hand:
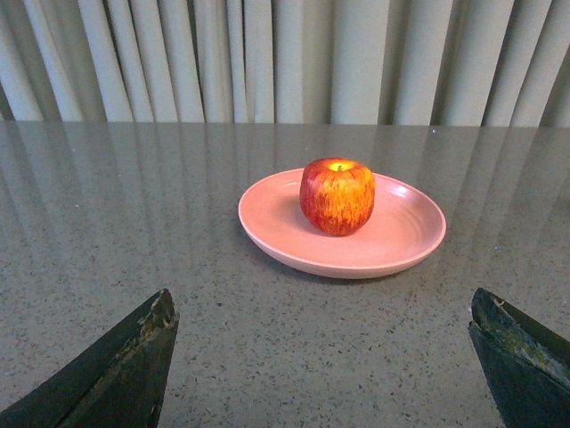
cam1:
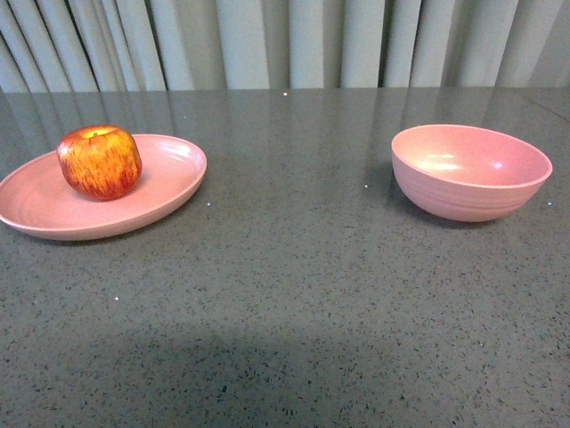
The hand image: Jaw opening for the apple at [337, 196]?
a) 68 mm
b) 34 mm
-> a)
